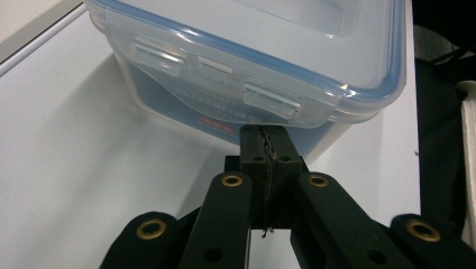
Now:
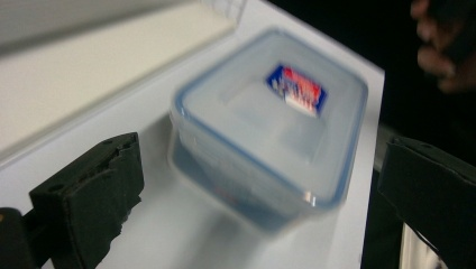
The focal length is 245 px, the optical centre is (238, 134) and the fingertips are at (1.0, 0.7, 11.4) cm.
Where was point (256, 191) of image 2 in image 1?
[252, 97]
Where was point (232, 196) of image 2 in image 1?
[227, 121]
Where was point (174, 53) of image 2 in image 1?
out of view
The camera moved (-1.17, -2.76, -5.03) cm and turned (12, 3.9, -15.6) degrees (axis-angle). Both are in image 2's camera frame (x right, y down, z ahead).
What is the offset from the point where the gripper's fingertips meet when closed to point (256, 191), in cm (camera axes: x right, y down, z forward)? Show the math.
In image 1: (252, 97)
Lens distortion: small
With the camera's turn undone = (252, 97) rotated by (-12, -3.9, 15.6) degrees = (238, 151)
Disparity in y = 151 − 191 = -40 px
Pixels from centre = 151 − 134 = 17 px
Depth = (focal length × move down − pixels from centre × move ahead) / disparity = (245 × (-2.76) − 17 × (-5.03)) / (-40) = (-676.2 − (-85.51)) / (-40) = -590.69 / (-40) = 14.8 cm
Right of the camera = (x − centre x) × depth / focal length = (256 − 238) × 14.8 / 245 = 1.1 cm
Down from the camera = (y − centre y) × depth / focal length = (191 − 134) × 14.8 / 245 = 3.4 cm
From the fingertips = (right, down, depth) − fingertips = (1.1, 3.4, 14.8) − (1.0, 0.7, 11.4) = (0.1, 2.7, 3.4) cm
If I closed now, would that point be between the fingertips? no
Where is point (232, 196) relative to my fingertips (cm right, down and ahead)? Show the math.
In image 1: (227, 121)
Lens distortion: small
With the camera's turn undone = (227, 121) rotated by (-12, -3.9, 15.6) degrees = (207, 167)
Disparity in y = 167 − 196 = -29 px
Pixels from centre = 167 − 134 = 33 px
Depth = (focal length × move down − pixels from centre × move ahead) / disparity = (245 × (-2.76) − 33 × (-5.03)) / (-29) = (-676.2 − (-165.99)) / (-29) = -510.21 / (-29) = 17.6 cm
Right of the camera = (x − centre x) × depth / focal length = (232 − 238) × 17.6 / 245 = -0.4 cm
Down from the camera = (y − centre y) × depth / focal length = (196 − 134) × 17.6 / 245 = 4.5 cm
From the fingertips = (right, down, depth) − fingertips = (-0.4, 4.5, 17.6) − (1.0, 0.7, 11.4) = (-1.4, 3.8, 6.2) cm
If I closed now, would that point be between the fingertips? no
